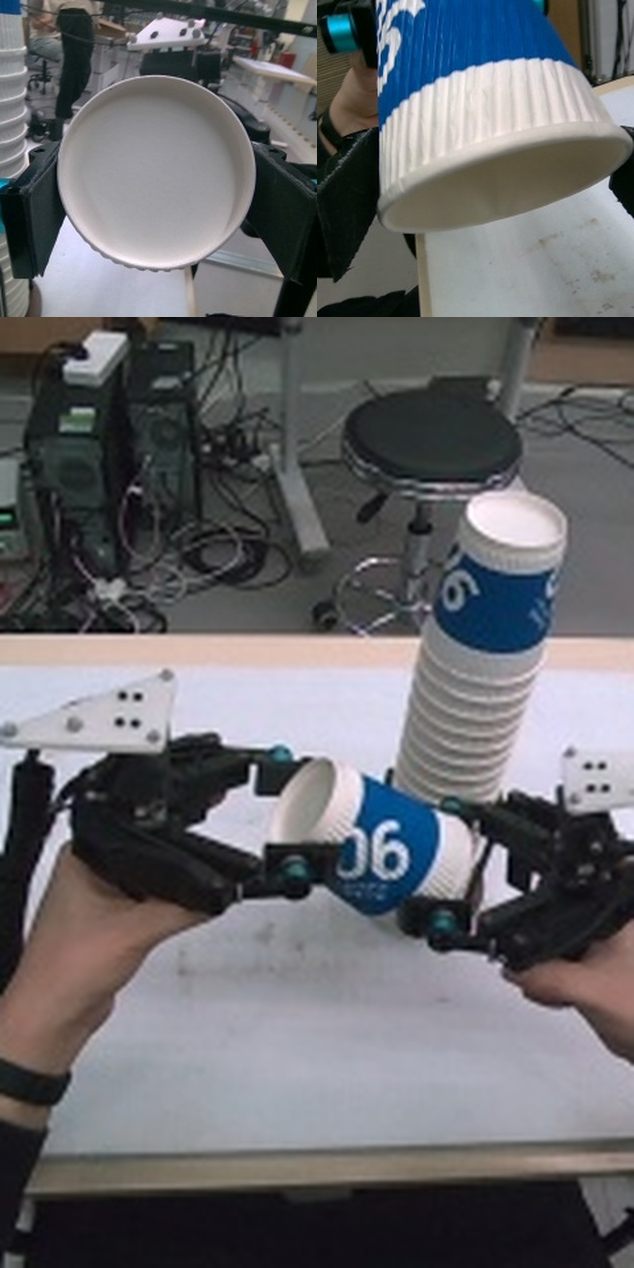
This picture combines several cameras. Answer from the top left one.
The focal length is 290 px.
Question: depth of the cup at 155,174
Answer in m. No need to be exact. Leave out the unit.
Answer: 0.10

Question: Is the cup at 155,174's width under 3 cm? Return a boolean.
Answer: False

